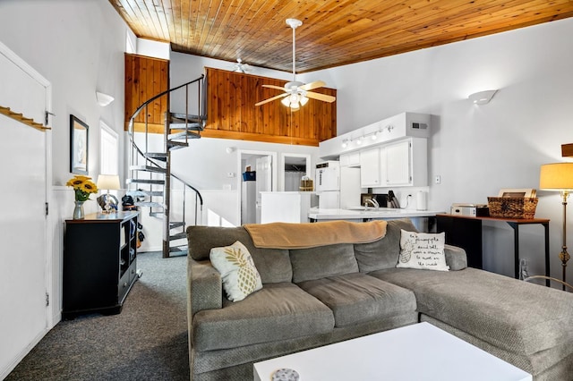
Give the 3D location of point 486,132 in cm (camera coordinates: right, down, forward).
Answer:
(262, -75, 380)

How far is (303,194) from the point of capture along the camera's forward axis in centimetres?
381

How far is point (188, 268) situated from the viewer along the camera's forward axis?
83.8 inches

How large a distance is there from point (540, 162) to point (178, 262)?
5.13 metres

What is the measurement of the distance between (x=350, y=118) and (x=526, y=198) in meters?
3.92

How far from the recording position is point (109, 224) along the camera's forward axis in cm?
279

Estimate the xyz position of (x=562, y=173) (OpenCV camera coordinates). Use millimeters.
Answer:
(2566, -154, 2703)

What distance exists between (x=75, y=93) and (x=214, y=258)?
103 inches

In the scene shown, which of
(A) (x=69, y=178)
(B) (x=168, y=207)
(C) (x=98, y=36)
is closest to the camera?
(A) (x=69, y=178)

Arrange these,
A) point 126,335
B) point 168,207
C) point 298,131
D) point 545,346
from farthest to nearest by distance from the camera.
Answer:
point 298,131 → point 168,207 → point 126,335 → point 545,346

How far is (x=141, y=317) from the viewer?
274cm

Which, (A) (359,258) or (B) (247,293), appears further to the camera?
(A) (359,258)

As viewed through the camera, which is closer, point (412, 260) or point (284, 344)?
point (284, 344)

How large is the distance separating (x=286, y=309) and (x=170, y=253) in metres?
4.26

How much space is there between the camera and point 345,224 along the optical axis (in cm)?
274

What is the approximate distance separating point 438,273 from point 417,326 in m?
1.08

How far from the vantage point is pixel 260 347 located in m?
1.68

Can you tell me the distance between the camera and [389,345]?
140 cm

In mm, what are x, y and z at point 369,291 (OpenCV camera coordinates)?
(595, 724, 2090)

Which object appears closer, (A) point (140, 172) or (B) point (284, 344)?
(B) point (284, 344)

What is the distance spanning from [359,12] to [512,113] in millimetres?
2235

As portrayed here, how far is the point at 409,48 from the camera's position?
471cm

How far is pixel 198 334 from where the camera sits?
1556mm
